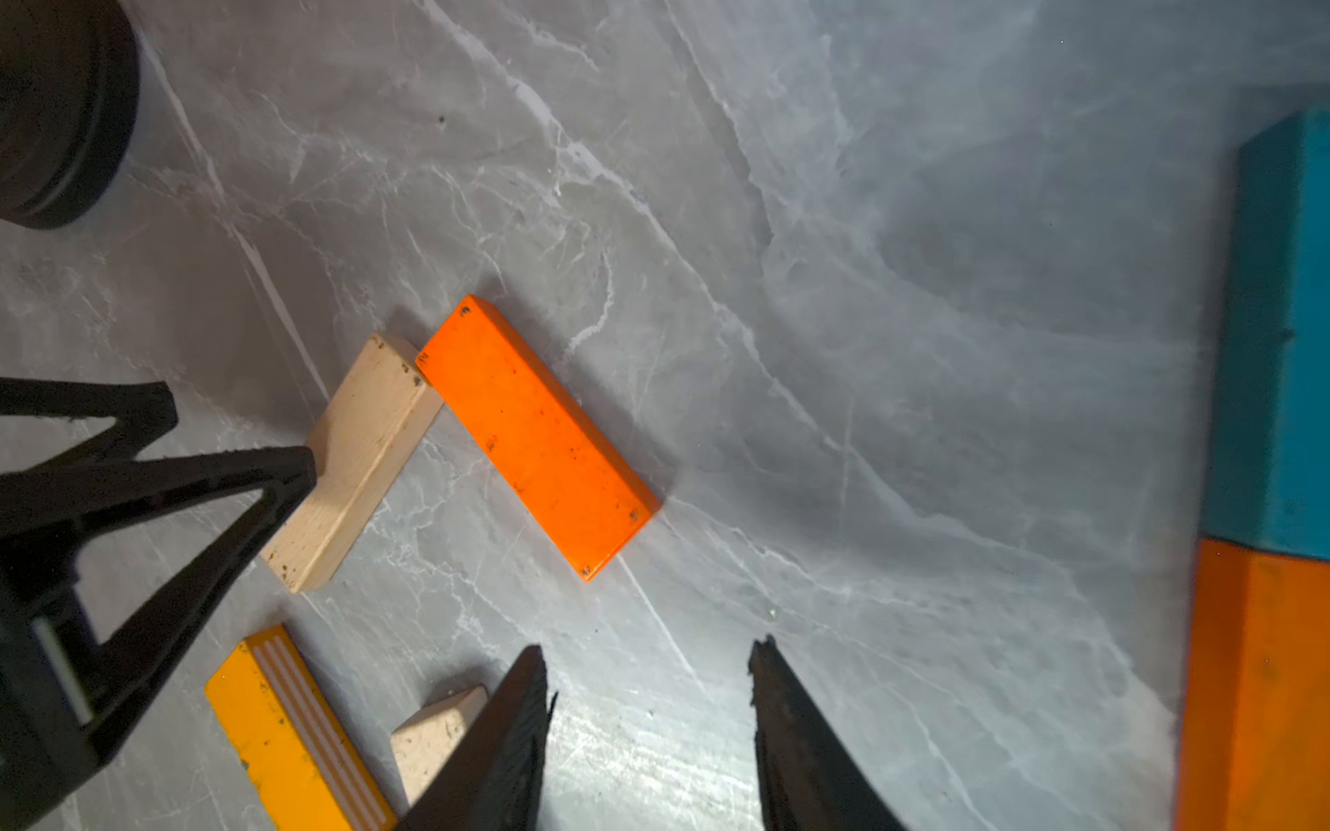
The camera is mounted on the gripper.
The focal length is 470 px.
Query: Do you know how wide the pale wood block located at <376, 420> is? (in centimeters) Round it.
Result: 3 centimeters
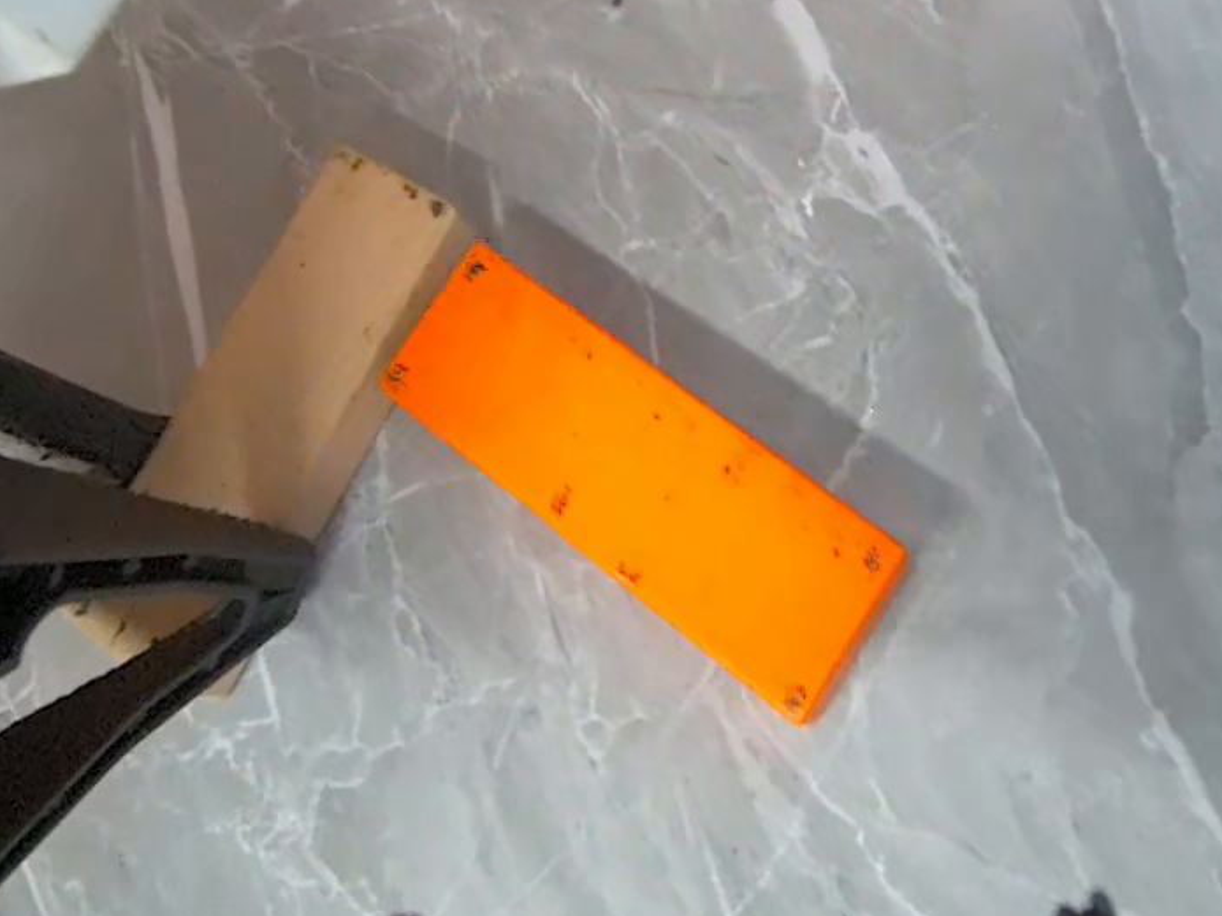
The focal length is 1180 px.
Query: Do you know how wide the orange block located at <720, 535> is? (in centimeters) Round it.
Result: 3 centimeters
